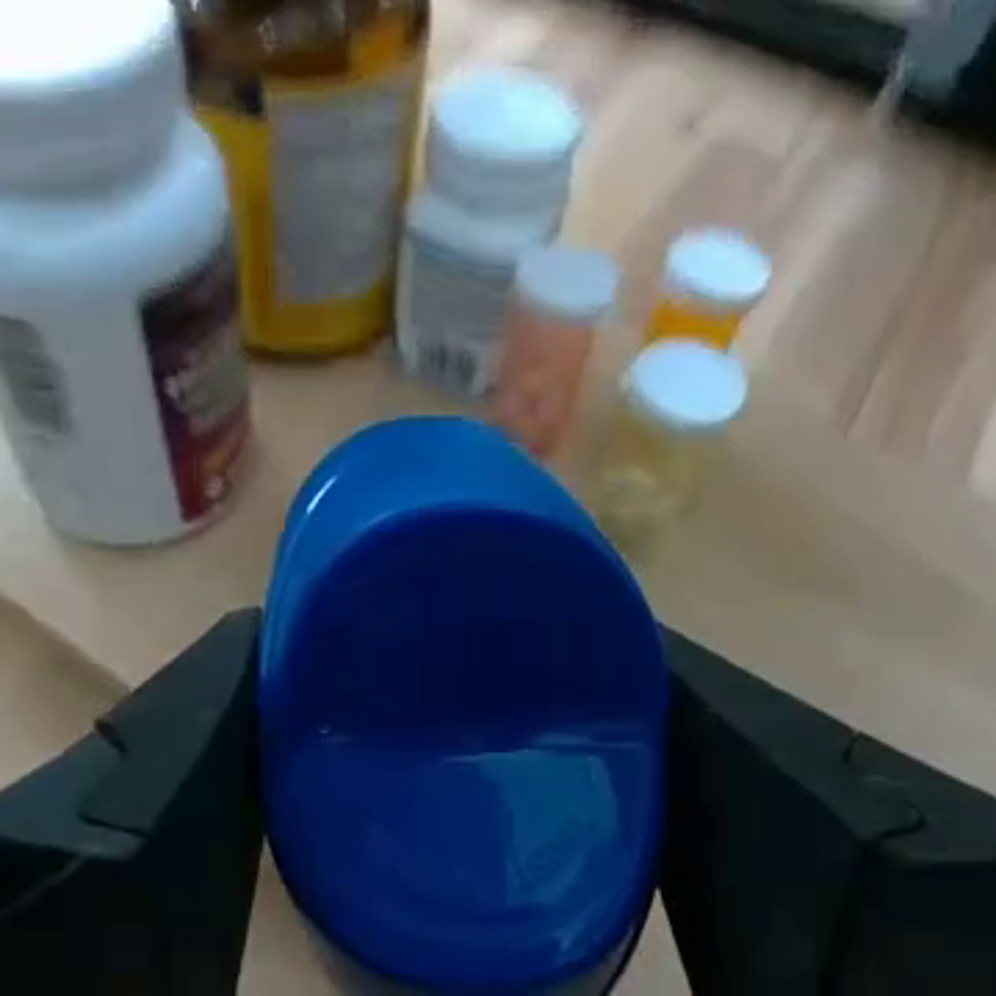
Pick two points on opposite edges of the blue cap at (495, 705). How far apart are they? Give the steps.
Real size ≈ 3.9 cm
Edges: (258, 705), (665, 705)
Apparent size = 665 - 258 = 407 px
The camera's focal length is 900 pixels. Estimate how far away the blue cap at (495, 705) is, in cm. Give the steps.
Distance = focal length × real size / apparent size = 900 × 3.9 / 407 = 8.6 cm
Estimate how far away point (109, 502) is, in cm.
22.4
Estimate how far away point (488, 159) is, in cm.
22.4
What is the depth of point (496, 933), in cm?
8.0
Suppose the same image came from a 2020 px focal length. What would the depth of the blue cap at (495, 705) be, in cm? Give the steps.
Distance = focal length × real size / apparent size = 2020 × 3.9 / 407 = 19.4 cm
